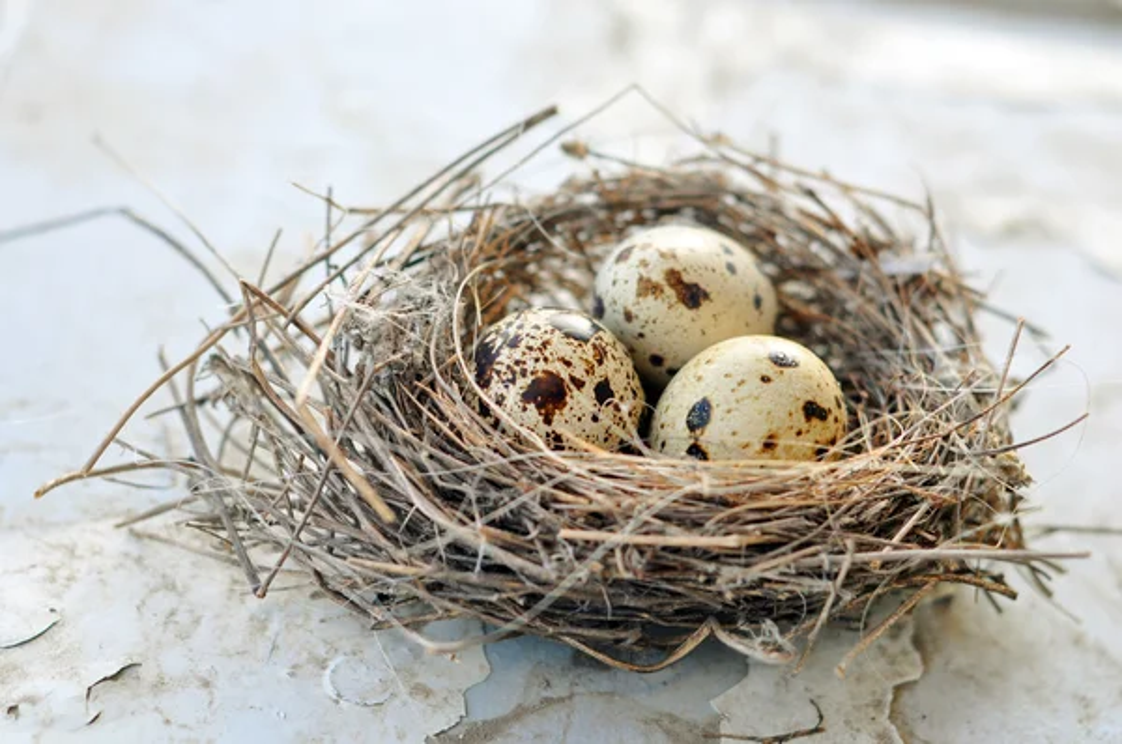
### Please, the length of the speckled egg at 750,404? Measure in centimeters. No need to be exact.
Approximately 3 centimeters

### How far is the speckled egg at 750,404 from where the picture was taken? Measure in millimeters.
Approximately 298 millimeters

